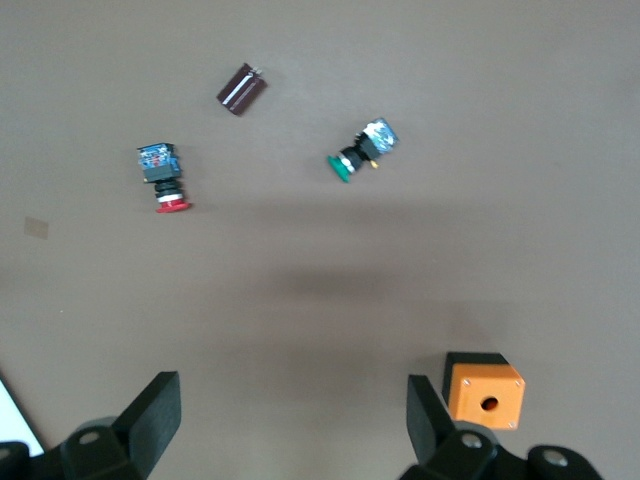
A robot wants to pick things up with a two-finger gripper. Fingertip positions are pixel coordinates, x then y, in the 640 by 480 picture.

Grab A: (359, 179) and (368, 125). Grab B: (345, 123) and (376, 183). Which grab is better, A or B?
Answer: B

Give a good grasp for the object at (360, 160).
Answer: [[347, 131], [379, 174]]

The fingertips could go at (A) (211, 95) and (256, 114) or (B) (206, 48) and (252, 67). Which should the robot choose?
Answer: A

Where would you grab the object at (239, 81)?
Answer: [[226, 74], [260, 107]]

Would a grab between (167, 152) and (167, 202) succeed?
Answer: No

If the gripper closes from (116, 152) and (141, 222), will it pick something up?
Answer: No

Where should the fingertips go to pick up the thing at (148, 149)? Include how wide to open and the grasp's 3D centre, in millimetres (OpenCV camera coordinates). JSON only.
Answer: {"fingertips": [[152, 141], [184, 211]], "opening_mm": 90, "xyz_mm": [-185, -77, 466]}

